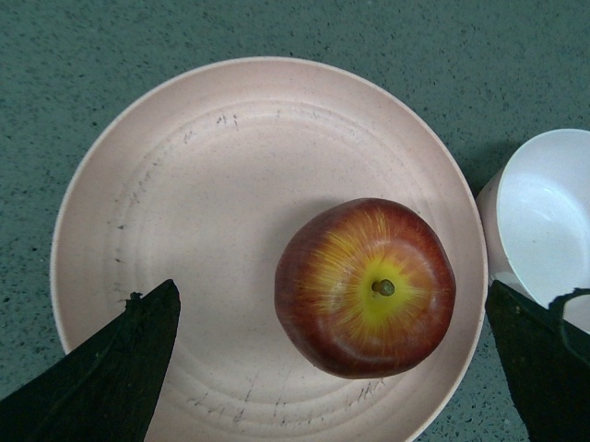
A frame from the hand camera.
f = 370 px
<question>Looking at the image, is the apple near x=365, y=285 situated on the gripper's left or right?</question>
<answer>Hmm, right.</answer>
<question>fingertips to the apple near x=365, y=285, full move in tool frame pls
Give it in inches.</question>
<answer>It's 1 in to the right, 1 in down and 1 in forward.</answer>
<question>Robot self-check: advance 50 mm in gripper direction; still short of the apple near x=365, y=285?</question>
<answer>nope</answer>
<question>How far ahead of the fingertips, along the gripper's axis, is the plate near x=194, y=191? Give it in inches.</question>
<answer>Still 5 in.</answer>
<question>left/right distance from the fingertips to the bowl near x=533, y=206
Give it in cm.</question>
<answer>Roughly 16 cm to the right.</answer>
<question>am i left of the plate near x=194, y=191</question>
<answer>nope</answer>
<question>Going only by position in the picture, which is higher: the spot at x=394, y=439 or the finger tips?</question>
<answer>The finger tips are higher in the picture.</answer>
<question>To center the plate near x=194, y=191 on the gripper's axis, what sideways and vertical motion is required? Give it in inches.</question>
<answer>The sideways and vertical offset from the gripper's axis to the plate near x=194, y=191 is 3 in to the left and 1 in down.</answer>
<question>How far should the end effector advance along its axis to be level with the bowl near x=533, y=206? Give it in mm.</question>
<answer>Roughly 148 mm.</answer>
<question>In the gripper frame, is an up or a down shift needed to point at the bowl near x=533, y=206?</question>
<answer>To aim directly at the bowl near x=533, y=206, the end effector must shift, in its own frame, down.</answer>
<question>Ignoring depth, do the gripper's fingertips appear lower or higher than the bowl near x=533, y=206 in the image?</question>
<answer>In the image, the gripper's fingertips appear lower than the bowl near x=533, y=206.</answer>
